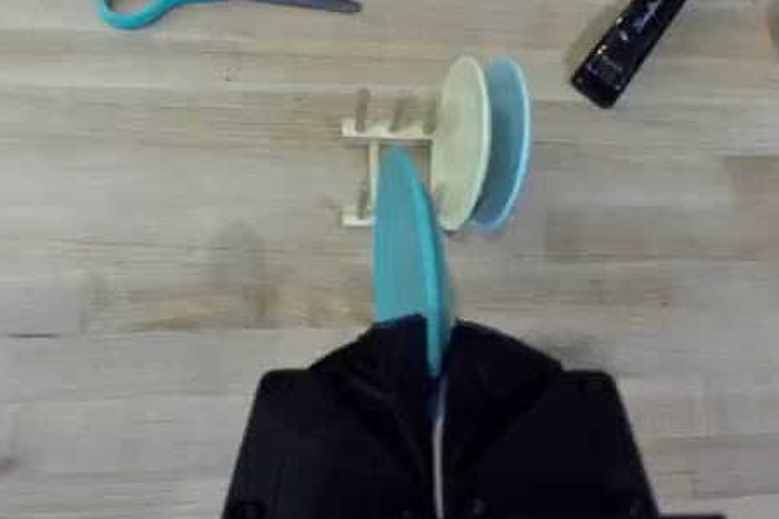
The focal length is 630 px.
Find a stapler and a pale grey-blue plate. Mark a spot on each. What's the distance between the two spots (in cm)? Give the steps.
Stapler: at (629, 40), depth ~ 47.1 cm
Pale grey-blue plate: at (508, 139), depth ~ 39.4 cm
Difference in the image plane ~ 13.5 cm
Depth difference = 47.1 - 39.4 = 7.7 cm
Distance = sqrt(difference in the image plane**2 + depth difference**2) = sqrt(13.5**2 + 7.7**2) = 15.5 cm
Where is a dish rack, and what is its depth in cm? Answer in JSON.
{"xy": [373, 130], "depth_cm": 47.3}
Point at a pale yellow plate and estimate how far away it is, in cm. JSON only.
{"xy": [459, 140], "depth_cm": 42.1}
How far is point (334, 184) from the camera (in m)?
0.477
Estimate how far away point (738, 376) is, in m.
0.490
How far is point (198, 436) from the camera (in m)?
0.428
